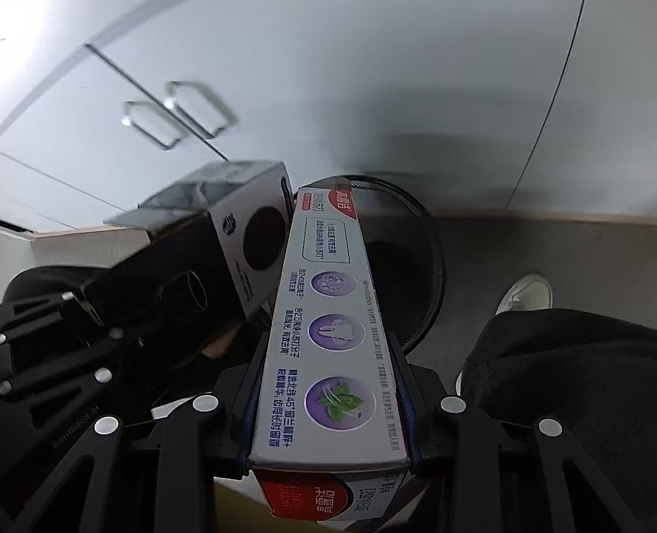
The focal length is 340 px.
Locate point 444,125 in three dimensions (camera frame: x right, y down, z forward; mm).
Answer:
(151, -181, 390)

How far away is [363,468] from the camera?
0.069 metres

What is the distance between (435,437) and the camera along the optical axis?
2.78 inches

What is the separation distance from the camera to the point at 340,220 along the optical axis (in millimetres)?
176

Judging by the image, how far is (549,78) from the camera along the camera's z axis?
256 millimetres

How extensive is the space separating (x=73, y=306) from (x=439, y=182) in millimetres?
575

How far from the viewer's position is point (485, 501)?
0.045 m

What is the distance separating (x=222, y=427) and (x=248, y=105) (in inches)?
15.01

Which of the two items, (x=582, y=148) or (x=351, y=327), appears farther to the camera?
(x=582, y=148)

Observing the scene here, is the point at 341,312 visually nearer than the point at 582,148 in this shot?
Yes

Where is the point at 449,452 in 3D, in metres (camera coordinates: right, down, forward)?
(0.028, 0.043, 0.065)

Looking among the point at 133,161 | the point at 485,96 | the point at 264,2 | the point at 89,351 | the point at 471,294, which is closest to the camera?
the point at 89,351

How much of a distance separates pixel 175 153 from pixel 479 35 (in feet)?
1.500

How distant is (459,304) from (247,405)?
62.2cm

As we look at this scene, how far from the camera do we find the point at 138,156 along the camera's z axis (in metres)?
0.476

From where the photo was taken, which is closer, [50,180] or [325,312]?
[325,312]

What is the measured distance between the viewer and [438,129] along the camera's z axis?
0.402 metres

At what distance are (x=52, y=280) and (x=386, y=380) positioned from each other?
0.180 meters

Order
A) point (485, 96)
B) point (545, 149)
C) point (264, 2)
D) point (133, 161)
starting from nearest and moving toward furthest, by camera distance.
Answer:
1. point (264, 2)
2. point (485, 96)
3. point (545, 149)
4. point (133, 161)

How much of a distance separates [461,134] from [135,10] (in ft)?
1.350

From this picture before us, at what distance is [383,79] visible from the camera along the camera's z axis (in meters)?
0.310

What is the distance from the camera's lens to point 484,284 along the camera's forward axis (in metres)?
0.626

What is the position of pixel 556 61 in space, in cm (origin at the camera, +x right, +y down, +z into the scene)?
(22.5, -19.8, 22.7)
